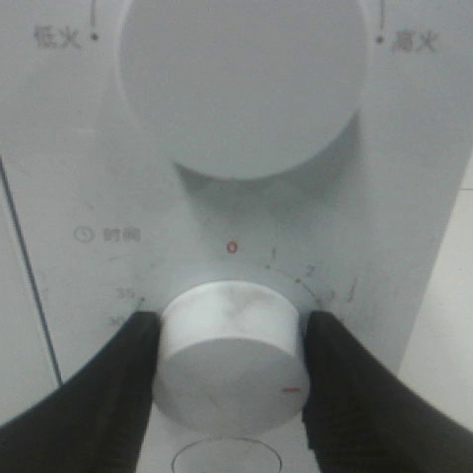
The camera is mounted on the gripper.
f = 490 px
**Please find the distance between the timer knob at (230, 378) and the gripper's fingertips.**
1.3 cm

